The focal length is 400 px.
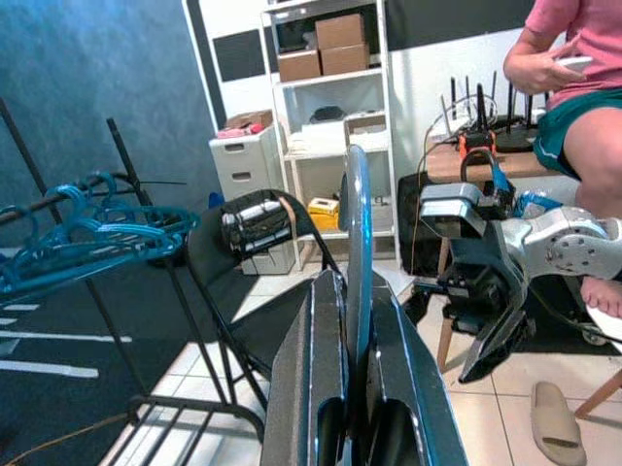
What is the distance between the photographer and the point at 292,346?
7.6 cm

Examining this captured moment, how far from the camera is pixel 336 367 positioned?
0.069 meters

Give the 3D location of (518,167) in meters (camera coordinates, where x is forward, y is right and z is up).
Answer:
(1.004, 0.532, 0.163)

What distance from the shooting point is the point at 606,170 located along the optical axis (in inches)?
31.22

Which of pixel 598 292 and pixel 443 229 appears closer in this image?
pixel 443 229

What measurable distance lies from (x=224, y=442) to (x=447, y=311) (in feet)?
3.218

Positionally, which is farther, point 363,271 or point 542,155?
point 542,155

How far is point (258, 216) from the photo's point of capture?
109.1cm

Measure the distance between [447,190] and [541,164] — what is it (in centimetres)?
82.2

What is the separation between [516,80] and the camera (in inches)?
36.84

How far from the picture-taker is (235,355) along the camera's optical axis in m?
0.963

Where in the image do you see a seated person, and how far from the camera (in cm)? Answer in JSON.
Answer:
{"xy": [572, 96], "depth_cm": 97.2}

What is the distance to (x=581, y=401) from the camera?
1131 mm

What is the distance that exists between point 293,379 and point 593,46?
1213 mm

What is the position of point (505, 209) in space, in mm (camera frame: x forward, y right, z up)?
(321, 159, 18)

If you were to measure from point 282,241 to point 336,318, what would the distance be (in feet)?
3.444

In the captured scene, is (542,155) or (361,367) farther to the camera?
(542,155)

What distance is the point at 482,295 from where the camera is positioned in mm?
332
